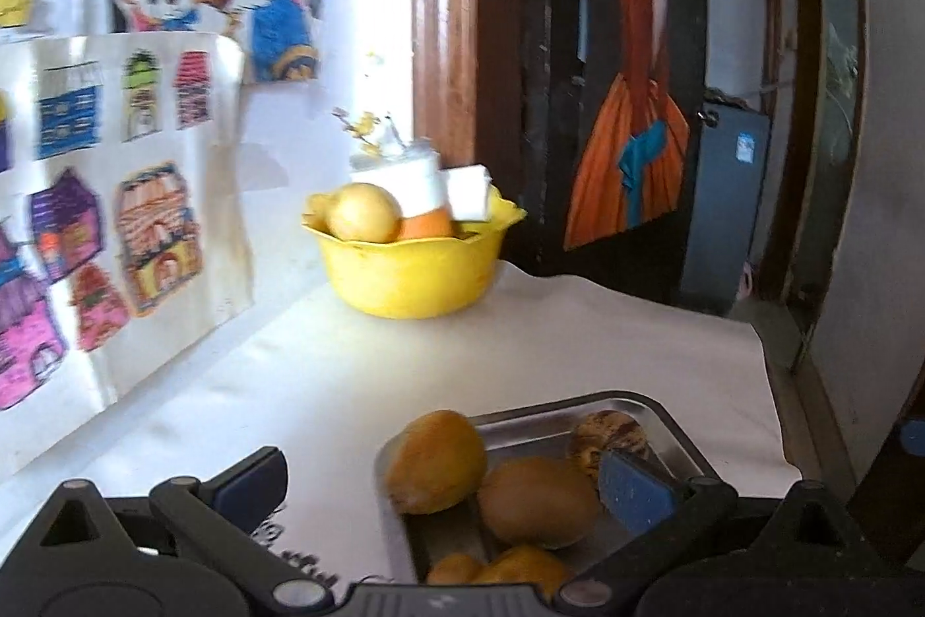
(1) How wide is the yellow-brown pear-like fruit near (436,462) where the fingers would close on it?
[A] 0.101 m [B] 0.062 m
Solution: B
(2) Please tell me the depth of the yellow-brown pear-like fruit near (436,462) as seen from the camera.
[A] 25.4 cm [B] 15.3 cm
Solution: A
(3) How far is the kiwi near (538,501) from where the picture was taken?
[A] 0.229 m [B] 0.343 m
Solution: A
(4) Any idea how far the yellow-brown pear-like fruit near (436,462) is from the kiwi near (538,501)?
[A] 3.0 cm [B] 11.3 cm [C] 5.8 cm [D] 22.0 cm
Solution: C
